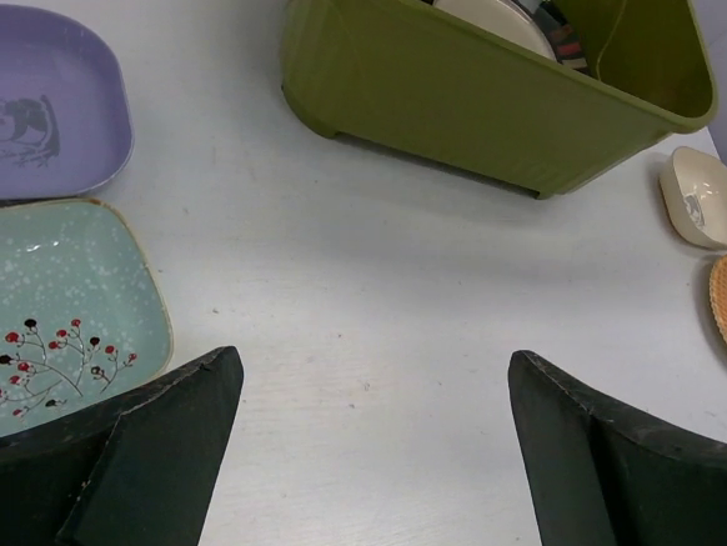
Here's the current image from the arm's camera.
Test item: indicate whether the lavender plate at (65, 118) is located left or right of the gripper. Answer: left
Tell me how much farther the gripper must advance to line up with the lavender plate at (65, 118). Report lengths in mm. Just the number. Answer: 238
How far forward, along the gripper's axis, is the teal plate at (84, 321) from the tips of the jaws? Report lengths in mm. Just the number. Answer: 102
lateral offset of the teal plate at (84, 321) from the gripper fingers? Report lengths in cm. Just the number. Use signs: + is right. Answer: -19
